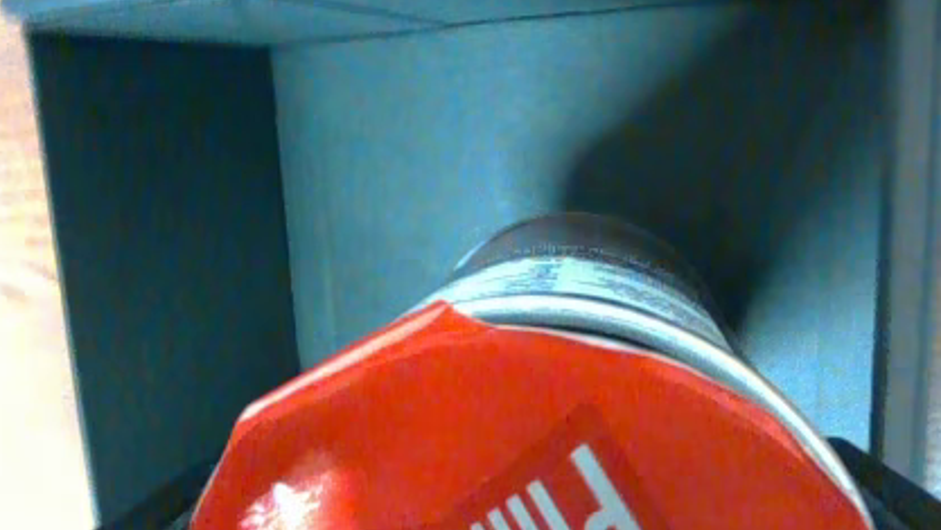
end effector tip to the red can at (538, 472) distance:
3.0 centimeters
